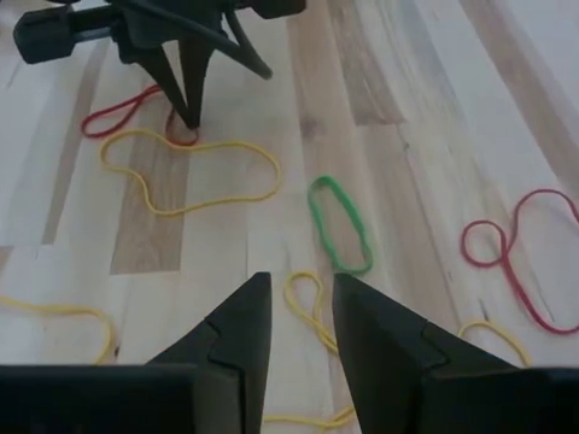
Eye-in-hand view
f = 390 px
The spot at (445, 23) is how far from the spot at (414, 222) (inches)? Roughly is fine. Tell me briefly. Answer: Just about 9 in.
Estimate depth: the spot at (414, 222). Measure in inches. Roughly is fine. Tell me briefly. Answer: I'd estimate 10 in.
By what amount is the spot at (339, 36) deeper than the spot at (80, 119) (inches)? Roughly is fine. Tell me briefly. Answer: 2 in more distance.
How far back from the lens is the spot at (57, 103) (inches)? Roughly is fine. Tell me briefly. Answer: It's 13 in away.
